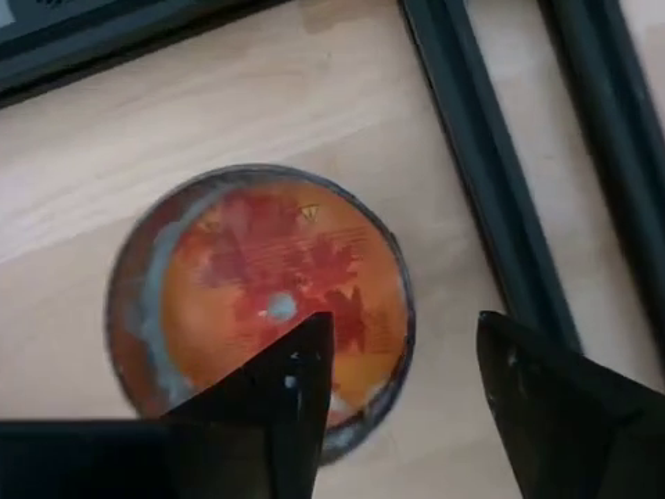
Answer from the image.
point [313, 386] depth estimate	3.3 in
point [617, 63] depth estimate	6.4 in
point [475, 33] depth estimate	7.3 in
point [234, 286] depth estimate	5.2 in
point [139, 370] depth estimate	4.7 in
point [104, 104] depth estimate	8.1 in
